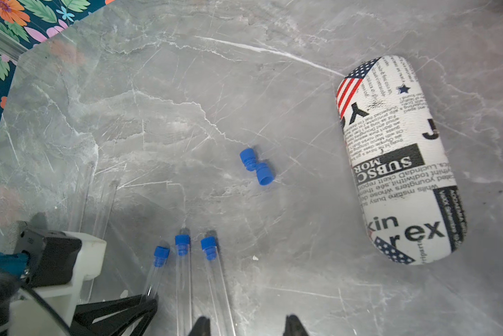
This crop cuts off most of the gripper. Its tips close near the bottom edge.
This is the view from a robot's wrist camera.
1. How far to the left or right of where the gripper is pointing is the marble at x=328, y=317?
7.3 centimeters right or so.
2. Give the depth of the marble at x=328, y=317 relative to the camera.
It's about 19.3 centimeters away.
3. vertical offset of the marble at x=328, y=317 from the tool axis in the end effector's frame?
Move the gripper 8.2 centimeters down.
